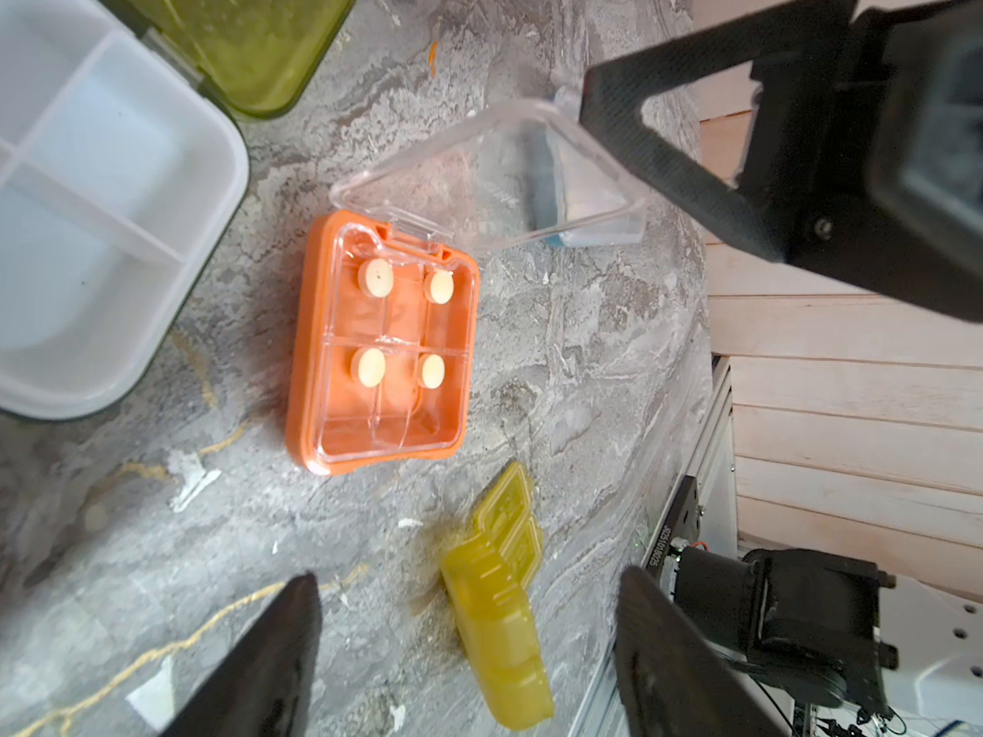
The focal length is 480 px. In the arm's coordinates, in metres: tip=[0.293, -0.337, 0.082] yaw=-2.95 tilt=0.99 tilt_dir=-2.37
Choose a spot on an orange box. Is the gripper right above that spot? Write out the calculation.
Orange box: at (352, 424)
Going straight down, the gripper lands at: (284, 510)
Offset right in the picture ~ 0.013 m
Offset up in the picture ~ 0.023 m
Picture right, in the arm's axes = (cos(yaw), sin(yaw)) = (cos(-2.95), sin(-2.95)) = (-0.982, -0.190)
Picture up, in the arm's axes = (-sin(yaw), cos(yaw)) = (0.190, -0.982)
Move = offset right * picture right + offset up * picture up = 0.013 * (-0.982, -0.190) + 0.023 * (0.190, -0.982) = (-0.008, -0.025) m
Goal = tip + move = (0.293, -0.337) + (-0.008, -0.025) = (0.285, -0.362) m
Distance to move = sqrt((-0.008)**2 + (-0.025)**2) = 0.026 m
Lined up (within 0.02 m)? 0.026 >= 0.02, so no
